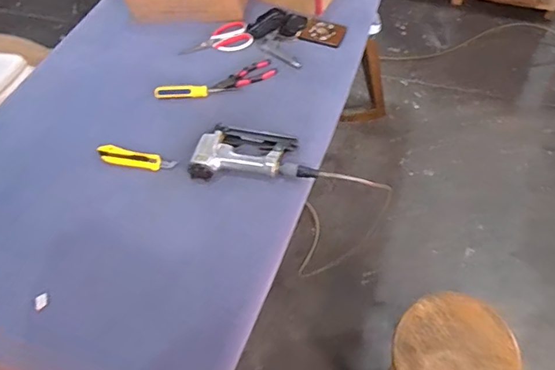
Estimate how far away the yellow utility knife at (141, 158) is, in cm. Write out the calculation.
Edge pixels: (96, 149), (175, 166)
Physical span across the line of sight ≈ 17.1 cm
Apparent span = √((175 - 96)² + (166 - 149)²) = 81 px
Focal length ≈ 450 px
Distance from the camera = focal length × physical span / apparent span = 450 × 17.1 / 81 = 95.0 cm
